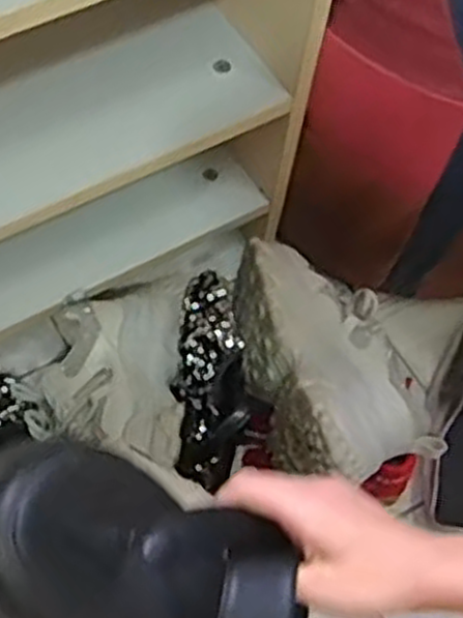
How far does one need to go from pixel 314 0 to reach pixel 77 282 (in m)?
0.37

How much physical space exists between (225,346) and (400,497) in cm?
23.8

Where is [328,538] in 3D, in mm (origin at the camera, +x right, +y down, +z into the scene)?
(50, 120, 426)

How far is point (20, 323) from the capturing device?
0.86m

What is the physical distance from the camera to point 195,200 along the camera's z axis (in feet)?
2.89

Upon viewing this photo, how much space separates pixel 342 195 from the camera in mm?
811

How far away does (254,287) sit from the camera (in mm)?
735

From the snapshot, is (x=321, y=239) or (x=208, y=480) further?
(x=321, y=239)

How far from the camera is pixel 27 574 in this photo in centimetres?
39.3

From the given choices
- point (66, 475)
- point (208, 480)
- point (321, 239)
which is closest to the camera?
point (66, 475)

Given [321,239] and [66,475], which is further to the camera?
[321,239]

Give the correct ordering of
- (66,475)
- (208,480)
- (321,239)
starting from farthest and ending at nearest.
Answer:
(321,239)
(208,480)
(66,475)

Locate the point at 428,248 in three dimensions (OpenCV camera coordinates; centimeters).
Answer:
(18.9, -5.5, 82.7)

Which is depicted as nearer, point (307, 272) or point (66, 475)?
point (66, 475)

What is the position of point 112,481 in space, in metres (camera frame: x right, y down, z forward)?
(-0.066, 0.095, 0.446)

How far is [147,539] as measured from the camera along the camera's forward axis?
0.40 m

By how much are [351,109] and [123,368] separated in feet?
0.95

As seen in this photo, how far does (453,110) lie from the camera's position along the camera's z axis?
659 millimetres

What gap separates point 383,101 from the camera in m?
0.69

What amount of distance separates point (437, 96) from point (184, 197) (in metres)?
0.31

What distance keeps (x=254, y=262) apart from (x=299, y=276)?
0.139ft

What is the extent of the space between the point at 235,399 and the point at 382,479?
149 mm

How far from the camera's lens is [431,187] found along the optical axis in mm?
721
